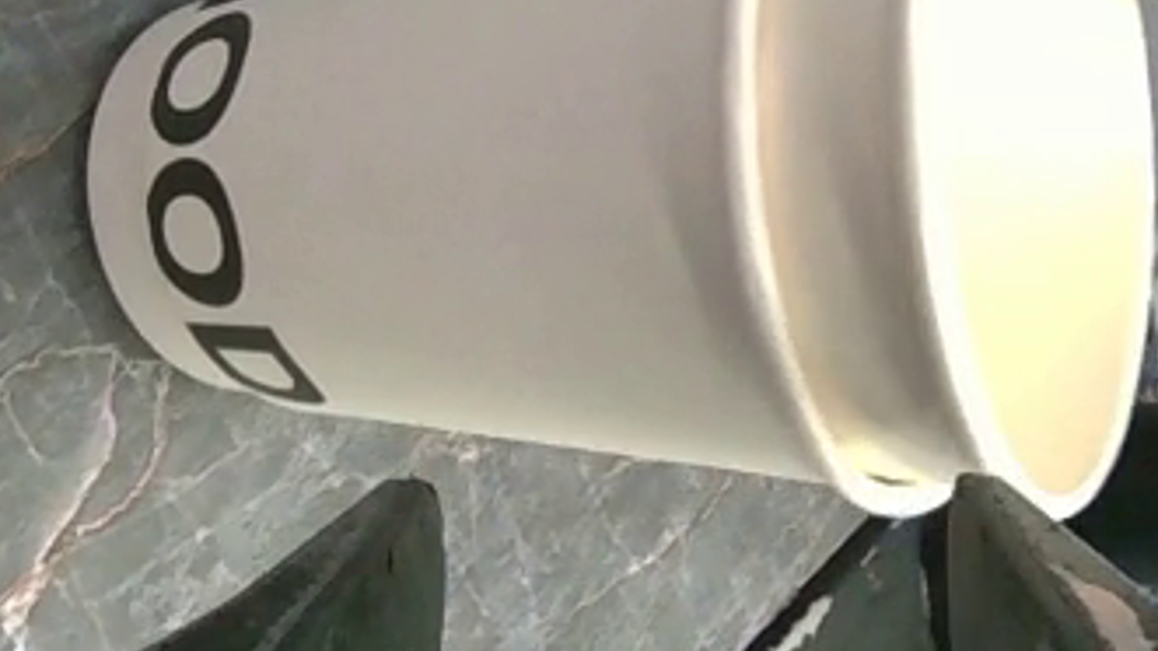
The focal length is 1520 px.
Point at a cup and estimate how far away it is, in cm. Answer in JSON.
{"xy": [533, 183], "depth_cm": 15.4}
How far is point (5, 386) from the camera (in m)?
0.20
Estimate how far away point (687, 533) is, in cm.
34.3
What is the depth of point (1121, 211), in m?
0.19
